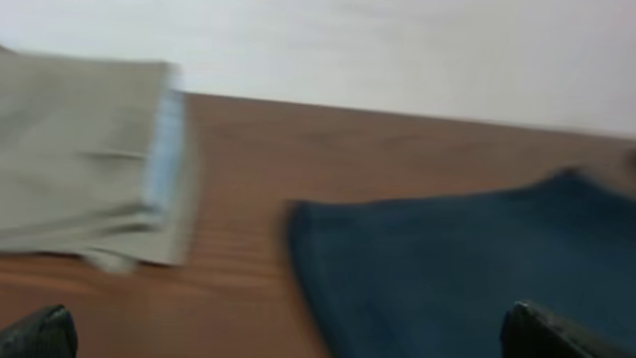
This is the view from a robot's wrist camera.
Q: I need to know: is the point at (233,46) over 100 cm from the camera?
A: no
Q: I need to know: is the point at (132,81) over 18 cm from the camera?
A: yes
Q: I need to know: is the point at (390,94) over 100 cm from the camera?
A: no
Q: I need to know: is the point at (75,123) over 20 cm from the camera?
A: yes
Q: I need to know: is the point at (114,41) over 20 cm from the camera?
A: yes
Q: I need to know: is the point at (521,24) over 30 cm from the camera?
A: yes
